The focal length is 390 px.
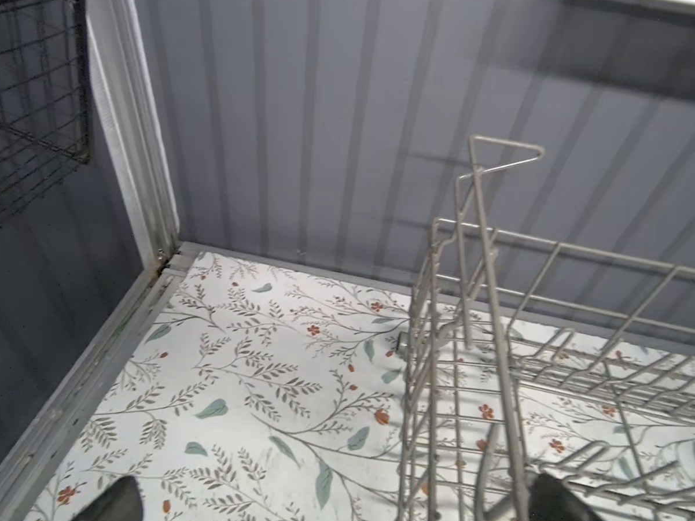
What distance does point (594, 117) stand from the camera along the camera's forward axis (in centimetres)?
40.9

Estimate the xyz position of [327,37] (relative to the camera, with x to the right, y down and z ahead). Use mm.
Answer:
(-21, -212, 404)

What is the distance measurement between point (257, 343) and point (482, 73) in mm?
363

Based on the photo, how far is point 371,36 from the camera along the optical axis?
0.397 m

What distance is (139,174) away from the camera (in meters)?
0.504

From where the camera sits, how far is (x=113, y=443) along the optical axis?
350 millimetres

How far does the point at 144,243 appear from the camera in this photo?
1.825ft

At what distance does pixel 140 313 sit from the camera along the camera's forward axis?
0.479 m

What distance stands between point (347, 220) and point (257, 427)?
270 mm

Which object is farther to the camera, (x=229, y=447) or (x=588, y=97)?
(x=588, y=97)

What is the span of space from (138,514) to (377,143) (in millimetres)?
423

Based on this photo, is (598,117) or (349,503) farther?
(598,117)

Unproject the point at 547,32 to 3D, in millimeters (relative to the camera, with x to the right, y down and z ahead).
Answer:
(183, -196, 373)

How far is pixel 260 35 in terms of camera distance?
0.413 metres

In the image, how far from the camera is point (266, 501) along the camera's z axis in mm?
334

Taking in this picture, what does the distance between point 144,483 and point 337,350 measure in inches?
8.89

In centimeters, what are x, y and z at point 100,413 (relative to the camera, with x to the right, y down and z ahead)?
(-24.4, 14.1, 36.9)

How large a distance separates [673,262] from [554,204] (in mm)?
166

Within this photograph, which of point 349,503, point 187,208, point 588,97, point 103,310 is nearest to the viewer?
point 349,503

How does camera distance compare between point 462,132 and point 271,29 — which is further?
point 462,132

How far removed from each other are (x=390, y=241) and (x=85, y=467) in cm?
40.8

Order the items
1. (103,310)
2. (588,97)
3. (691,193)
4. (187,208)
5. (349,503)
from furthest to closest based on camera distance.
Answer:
1. (187,208)
2. (103,310)
3. (691,193)
4. (588,97)
5. (349,503)

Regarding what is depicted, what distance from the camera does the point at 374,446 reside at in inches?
15.01
